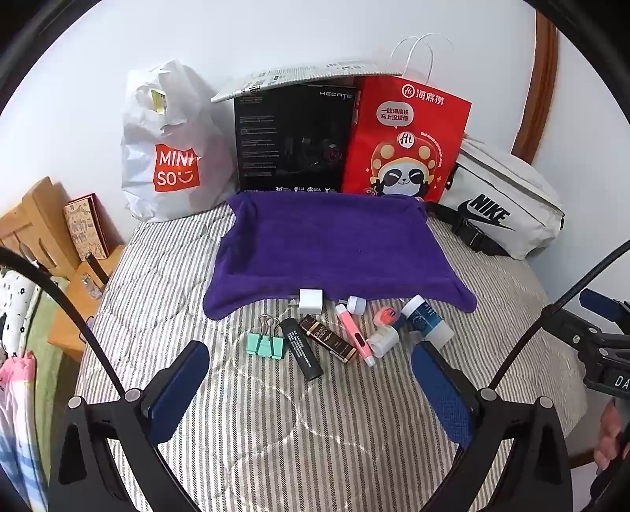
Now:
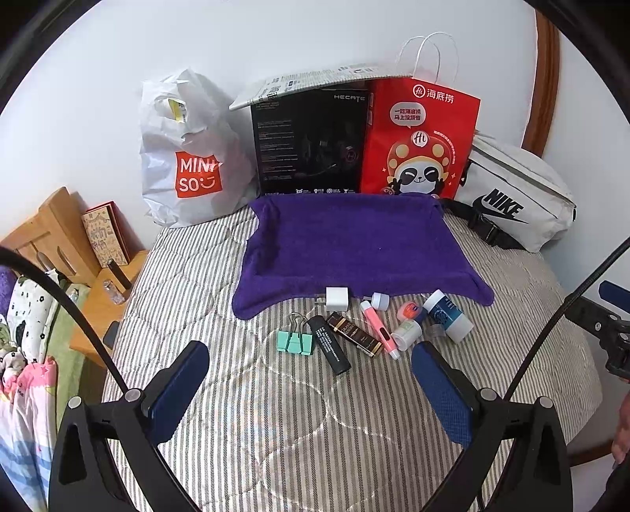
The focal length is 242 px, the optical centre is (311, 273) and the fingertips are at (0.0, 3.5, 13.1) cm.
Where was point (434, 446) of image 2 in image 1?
[410, 457]
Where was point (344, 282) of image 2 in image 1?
[321, 284]
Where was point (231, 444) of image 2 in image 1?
[199, 449]
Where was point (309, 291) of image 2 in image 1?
[284, 292]
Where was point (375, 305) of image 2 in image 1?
[351, 309]
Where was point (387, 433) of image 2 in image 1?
[361, 443]
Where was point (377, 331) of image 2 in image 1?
[352, 336]
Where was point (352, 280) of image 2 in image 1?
[330, 282]
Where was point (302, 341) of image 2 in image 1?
[273, 344]
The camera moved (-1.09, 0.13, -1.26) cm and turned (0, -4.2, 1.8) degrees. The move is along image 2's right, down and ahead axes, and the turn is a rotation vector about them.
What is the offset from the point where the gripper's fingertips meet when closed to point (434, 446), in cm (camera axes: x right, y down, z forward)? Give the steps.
Match in image 1: (410, 457)
Lens distortion: noticeable, but triangulation still works here
Corrected for the turn = (410, 457) rotated by (0, 4.2, -1.8) degrees = (437, 460)
Disparity in y = 460 - 446 = 14 px
Pixels from centre = 460 - 273 = 187 px
Depth = (focal length * move down - pixels from centre * move ahead) / disparity = (242 * 0.13 - 187 * (-1.26)) / 14 = (31.46 - (-235.62)) / 14 = 267.08 / 14 = 19.1 cm
Right of the camera: about 13.7 cm
Down from the camera: about 19.2 cm
Offset = (right, down, depth) - fingertips = (13.7, 19.2, 19.1) - (0.0, 3.5, 13.1) = (13.7, 15.7, 6.0) cm
Is that point where the fingertips would close? no
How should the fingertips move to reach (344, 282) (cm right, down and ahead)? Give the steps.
Match in image 1: (321, 284)
Lens distortion: small
Corrected for the turn = (321, 284) rotated by (0, 4.2, -1.8) degrees = (339, 283)
Disparity in x = 339 - 344 = -5 px, too small to triangulate
Depth: about 31.3 cm
Right of the camera = (x - centre x) * depth / focal length = (344 - 311) * 31.3 / 242 = 4.3 cm
Down from the camera = (y - centre y) * depth / focal length = (282 - 273) * 31.3 / 242 = 1.2 cm
Offset = (right, down, depth) - fingertips = (4.3, 1.2, 31.3) - (0.0, 3.5, 13.1) = (4.3, -2.3, 18.2) cm
Is that point where the fingertips would close? no
